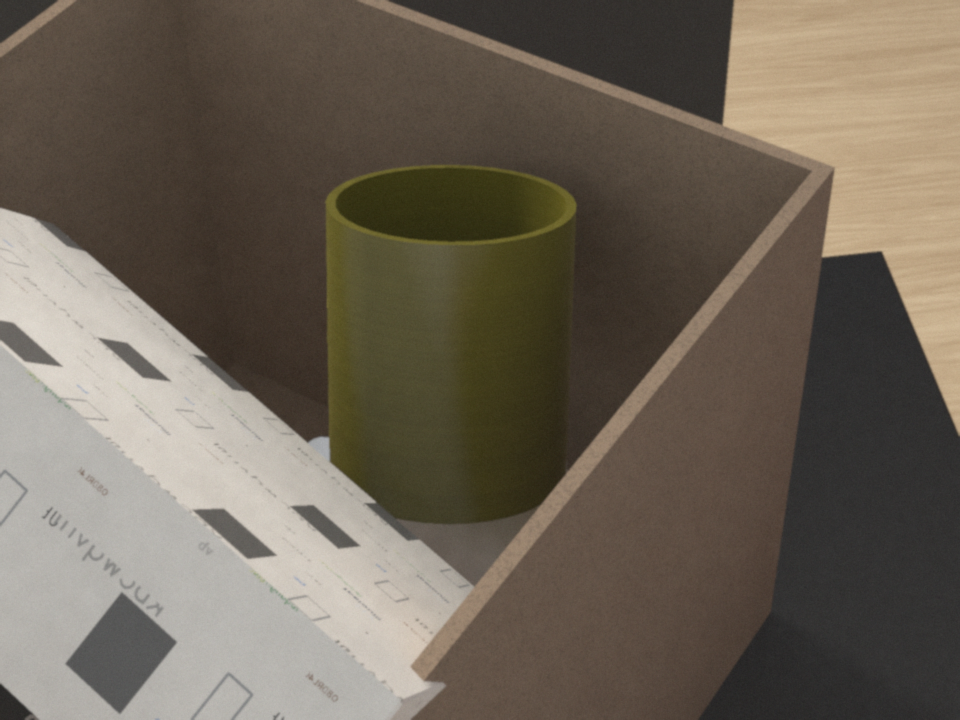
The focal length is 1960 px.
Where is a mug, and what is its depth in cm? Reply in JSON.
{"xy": [450, 339], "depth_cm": 59.1}
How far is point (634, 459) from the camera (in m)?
0.537
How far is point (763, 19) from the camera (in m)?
2.532
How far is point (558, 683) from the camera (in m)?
0.556
